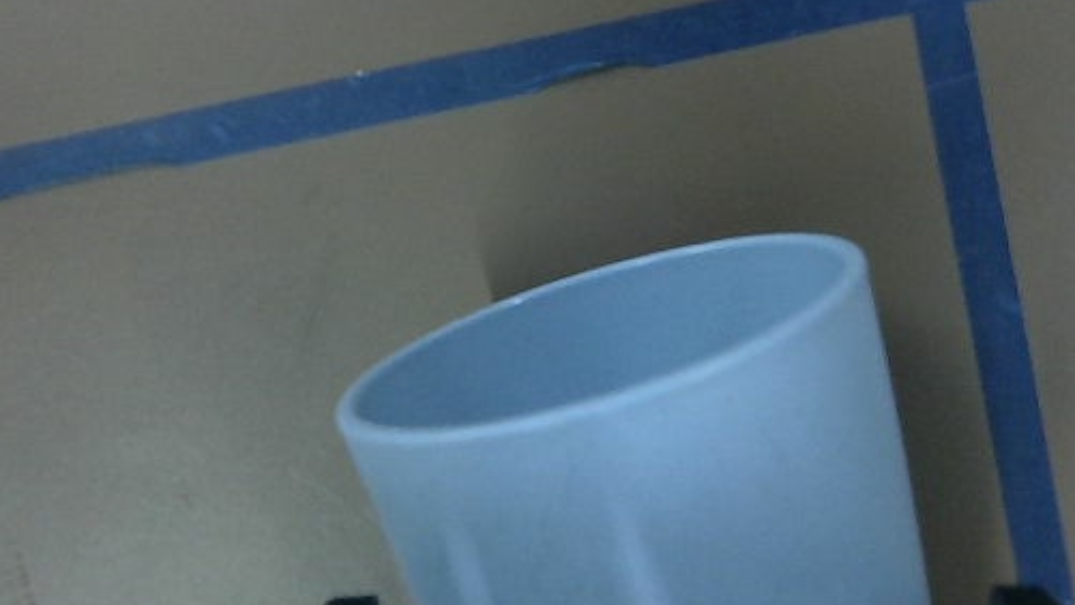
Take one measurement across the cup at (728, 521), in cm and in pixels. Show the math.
Real size ≈ 7.1 cm
Opposite edges: (406, 580), (908, 489)
Apparent size = sqrt((908 - 406)^2 + (580 - 489)^2) = 510 px
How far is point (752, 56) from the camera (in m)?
0.184
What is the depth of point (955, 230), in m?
0.185
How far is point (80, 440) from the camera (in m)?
0.191
